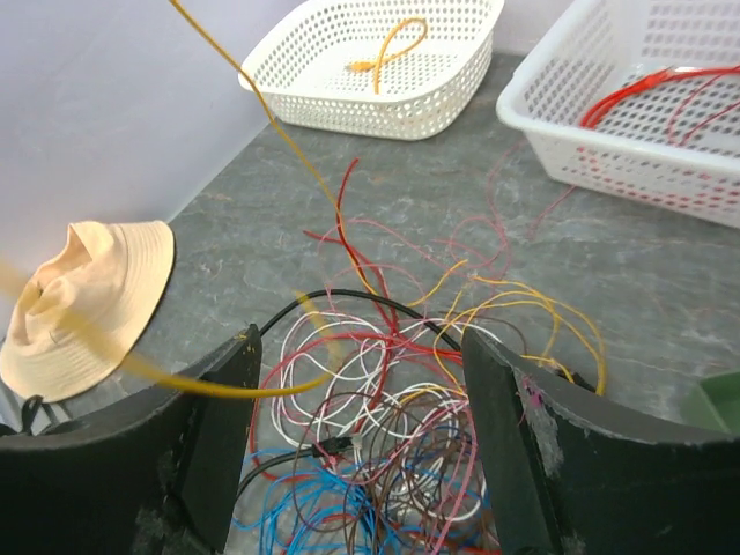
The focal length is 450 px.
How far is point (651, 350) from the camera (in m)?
0.354
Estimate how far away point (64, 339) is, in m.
0.513
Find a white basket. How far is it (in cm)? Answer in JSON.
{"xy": [296, 66], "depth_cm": 73.3}
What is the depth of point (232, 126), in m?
0.760
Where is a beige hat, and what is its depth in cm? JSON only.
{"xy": [109, 274], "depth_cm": 57.8}
